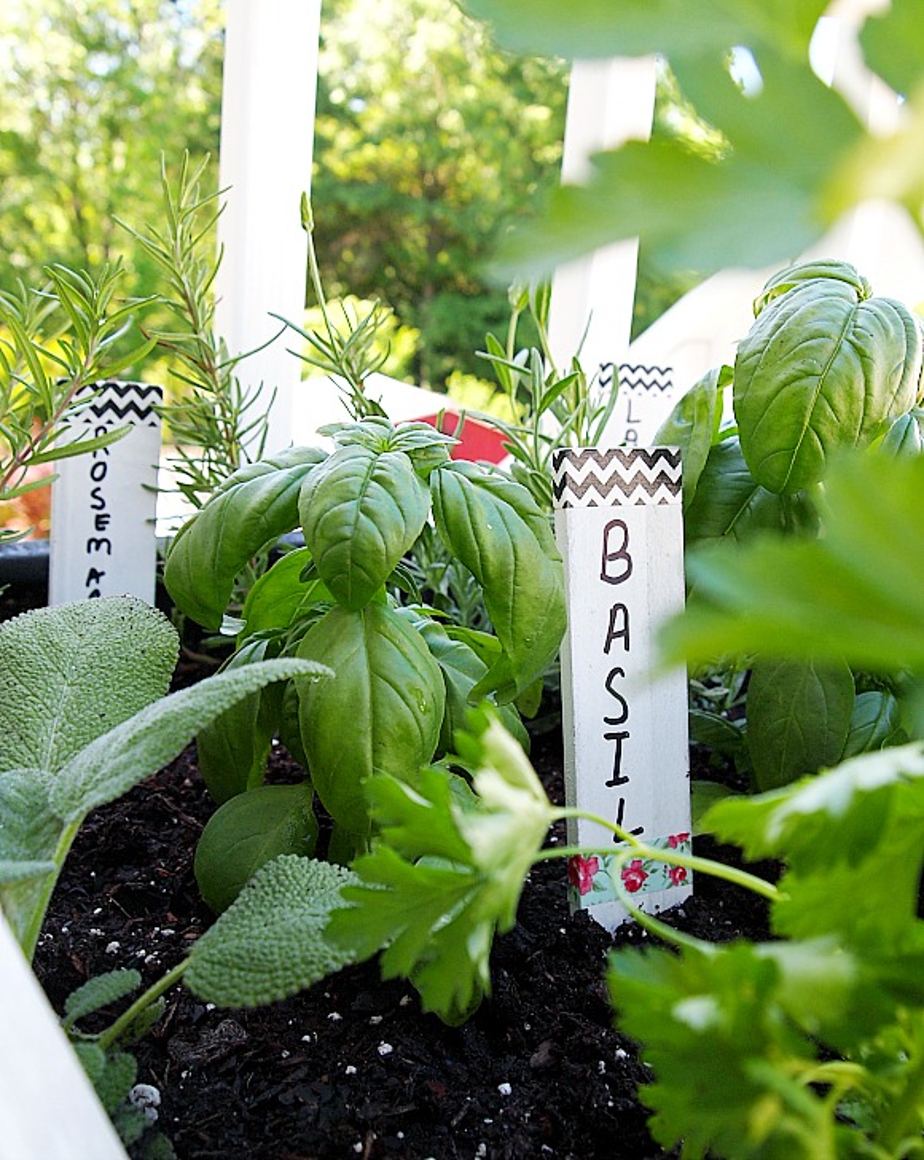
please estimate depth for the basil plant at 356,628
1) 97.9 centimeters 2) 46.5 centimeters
2)
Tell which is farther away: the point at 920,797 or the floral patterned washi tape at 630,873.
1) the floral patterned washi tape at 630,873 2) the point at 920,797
1)
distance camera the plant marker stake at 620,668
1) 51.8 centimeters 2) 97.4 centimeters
1)
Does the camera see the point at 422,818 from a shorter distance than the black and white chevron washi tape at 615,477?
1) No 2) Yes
2)
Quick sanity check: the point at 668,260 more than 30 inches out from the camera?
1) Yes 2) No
2)
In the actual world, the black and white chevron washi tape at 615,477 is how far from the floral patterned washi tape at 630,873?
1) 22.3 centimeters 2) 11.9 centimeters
2)
